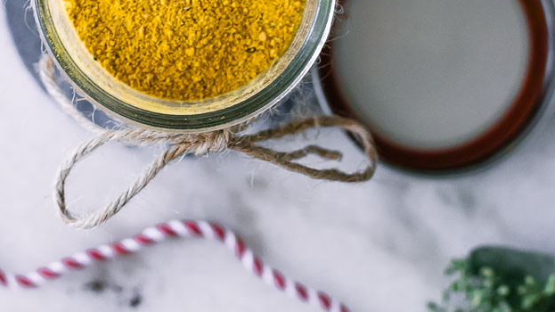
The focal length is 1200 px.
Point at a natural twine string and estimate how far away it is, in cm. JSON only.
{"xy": [200, 147], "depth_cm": 29.8}
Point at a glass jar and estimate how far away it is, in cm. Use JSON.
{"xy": [117, 88], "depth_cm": 28.9}
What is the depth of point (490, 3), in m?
0.363
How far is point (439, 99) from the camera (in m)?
0.364
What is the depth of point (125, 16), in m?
0.285
